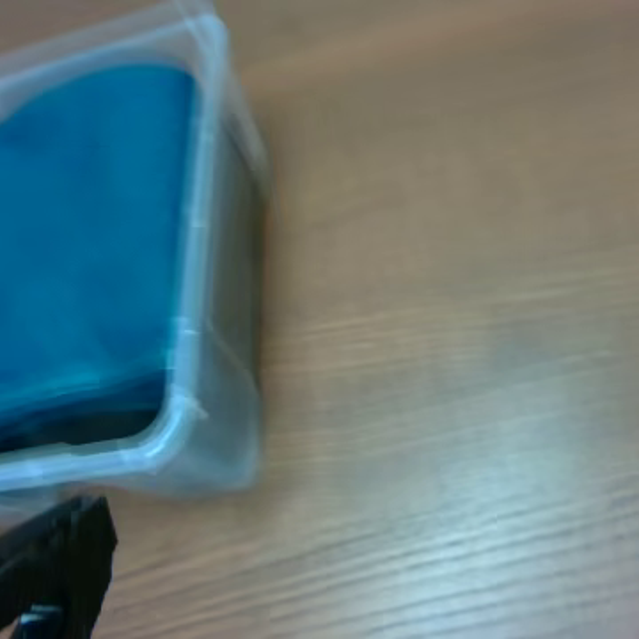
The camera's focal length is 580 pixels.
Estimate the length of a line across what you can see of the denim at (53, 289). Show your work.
Actual size ≈ 29.3 cm
Edges: (31, 444), (84, 77)
Size in pixels = √((84 - 31)² + (444 - 77)²) = 371 px
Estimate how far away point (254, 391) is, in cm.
44.5
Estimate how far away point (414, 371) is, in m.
0.433
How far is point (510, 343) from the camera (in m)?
0.425
